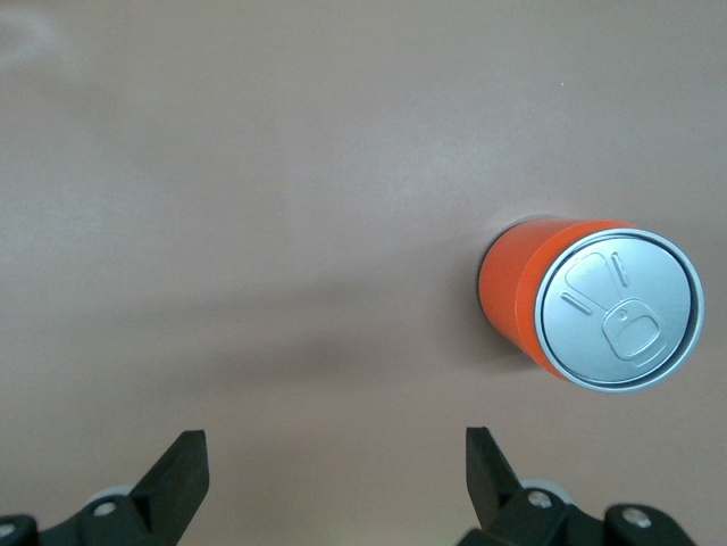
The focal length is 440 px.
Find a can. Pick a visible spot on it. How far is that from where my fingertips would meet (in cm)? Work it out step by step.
Where the fingertips would meet: pixel (337, 435), depth: about 16.4 cm
Can: pixel (599, 298), depth: about 42.8 cm
Ahead = object depth - fingertip depth = 42.8 - 16.4 = 26.4 cm
Right of the fingertips: about 23.9 cm
Down from the fingertips: about -3.6 cm
Straight-line distance = sqrt(ahead^2 + right^2 + down^2) = sqrt(26.4^2 + 23.9^2 + (-3.6)^2) = 35.8 cm
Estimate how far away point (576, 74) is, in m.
0.591
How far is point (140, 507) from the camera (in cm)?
11.1
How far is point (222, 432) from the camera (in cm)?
66.8
